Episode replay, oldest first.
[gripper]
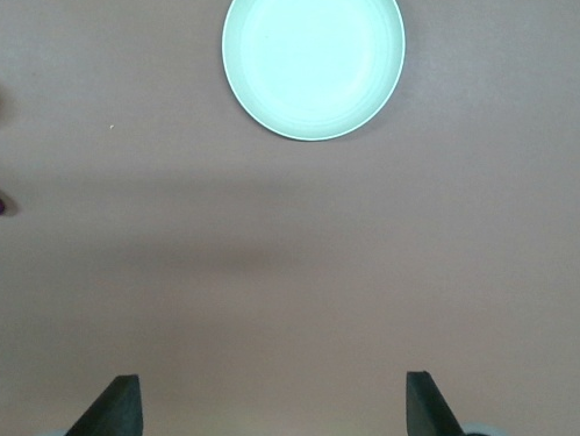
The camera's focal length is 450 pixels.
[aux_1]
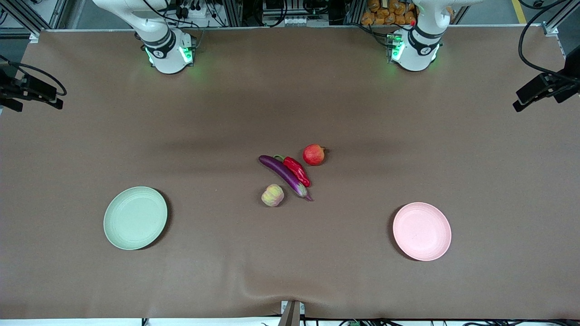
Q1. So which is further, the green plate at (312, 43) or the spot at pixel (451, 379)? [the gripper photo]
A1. spot at pixel (451, 379)

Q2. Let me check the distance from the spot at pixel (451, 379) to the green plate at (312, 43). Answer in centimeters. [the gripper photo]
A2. 51.8

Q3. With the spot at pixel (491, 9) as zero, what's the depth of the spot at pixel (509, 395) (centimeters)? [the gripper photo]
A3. 11.4

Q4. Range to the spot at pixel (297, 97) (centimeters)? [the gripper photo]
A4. 58.5

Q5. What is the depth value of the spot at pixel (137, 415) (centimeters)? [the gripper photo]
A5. 14.7

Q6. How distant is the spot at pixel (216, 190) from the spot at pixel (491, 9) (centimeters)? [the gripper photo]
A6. 42.4

